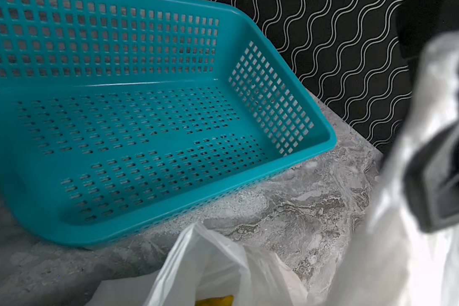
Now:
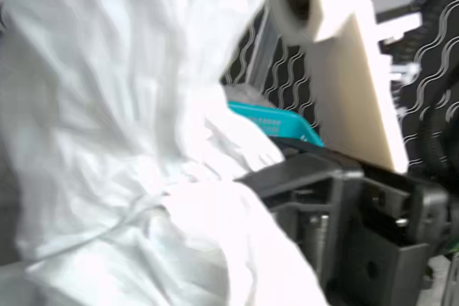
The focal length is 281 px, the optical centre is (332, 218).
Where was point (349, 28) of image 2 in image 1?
out of view
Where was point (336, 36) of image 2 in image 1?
out of view
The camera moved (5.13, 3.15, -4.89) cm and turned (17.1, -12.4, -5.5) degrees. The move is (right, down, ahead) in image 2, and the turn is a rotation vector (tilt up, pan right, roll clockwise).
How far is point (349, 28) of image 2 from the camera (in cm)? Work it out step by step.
Match in image 1: out of view, so can't triangulate
Depth ≈ 10.3 cm
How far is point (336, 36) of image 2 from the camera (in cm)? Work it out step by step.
Match in image 1: out of view, so can't triangulate
Depth ≈ 10.9 cm
